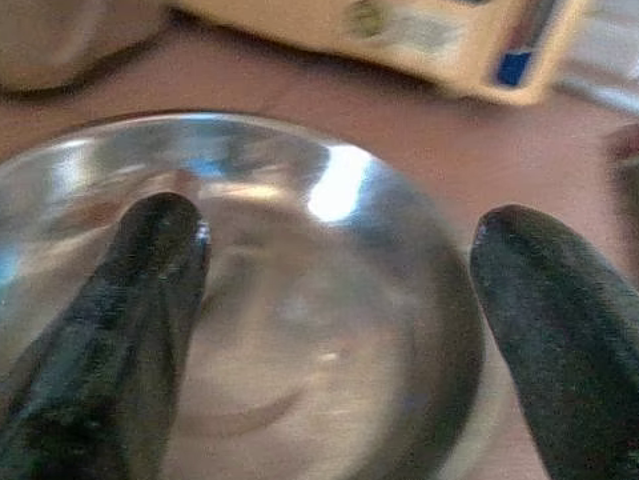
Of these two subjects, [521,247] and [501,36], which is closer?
[521,247]

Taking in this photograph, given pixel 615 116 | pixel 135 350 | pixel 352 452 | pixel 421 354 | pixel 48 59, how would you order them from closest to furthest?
pixel 135 350
pixel 352 452
pixel 421 354
pixel 48 59
pixel 615 116

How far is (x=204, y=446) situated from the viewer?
146mm

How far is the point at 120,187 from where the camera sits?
0.193 metres

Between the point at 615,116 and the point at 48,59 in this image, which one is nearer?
the point at 48,59

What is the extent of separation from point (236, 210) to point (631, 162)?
0.873 ft

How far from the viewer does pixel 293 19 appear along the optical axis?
28.4 centimetres

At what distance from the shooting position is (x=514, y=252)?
0.087 m

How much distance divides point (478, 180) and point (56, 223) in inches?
7.69

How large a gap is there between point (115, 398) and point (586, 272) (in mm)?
63

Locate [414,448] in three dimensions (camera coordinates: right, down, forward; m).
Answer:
(0.025, 0.056, 0.146)

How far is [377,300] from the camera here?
185 mm

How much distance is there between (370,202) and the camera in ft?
0.653

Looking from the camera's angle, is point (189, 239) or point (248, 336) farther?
point (248, 336)

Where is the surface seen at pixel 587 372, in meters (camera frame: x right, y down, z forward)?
(0.033, 0.016, 0.067)

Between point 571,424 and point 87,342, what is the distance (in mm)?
61

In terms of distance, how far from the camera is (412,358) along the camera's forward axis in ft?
0.567

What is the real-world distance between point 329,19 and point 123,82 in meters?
0.113

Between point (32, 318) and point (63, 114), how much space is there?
0.120 meters

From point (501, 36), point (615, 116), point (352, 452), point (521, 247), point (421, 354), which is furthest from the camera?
point (615, 116)

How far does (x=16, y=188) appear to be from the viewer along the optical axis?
169 millimetres

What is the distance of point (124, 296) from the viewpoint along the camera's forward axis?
68 mm

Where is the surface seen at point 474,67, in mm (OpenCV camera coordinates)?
(82, -91, 279)
